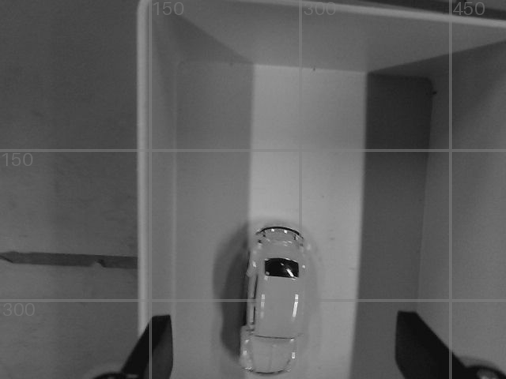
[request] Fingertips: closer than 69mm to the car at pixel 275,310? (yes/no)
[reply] No
